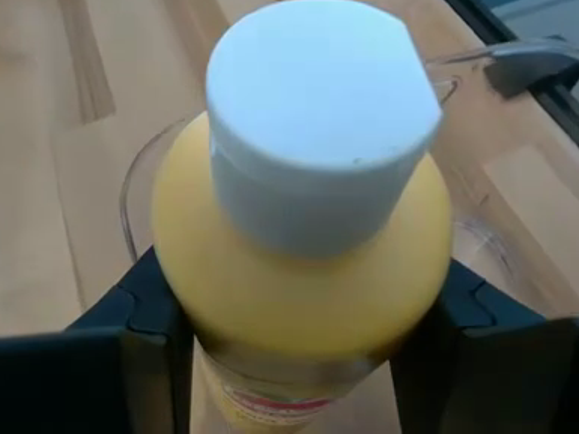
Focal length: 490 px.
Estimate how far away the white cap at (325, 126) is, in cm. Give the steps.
Actual size ≈ 2.6 cm
Edge pixels: (211, 134), (440, 119)
Apparent size = √((440 − 211)² + (134 − 119)²) = 229 px
Depth = focal length × actual size ÷ apparent size = 490 × 2.6 ÷ 229 = 5.6 cm
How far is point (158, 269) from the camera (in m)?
0.083
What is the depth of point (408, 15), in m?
0.330
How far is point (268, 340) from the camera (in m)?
0.070
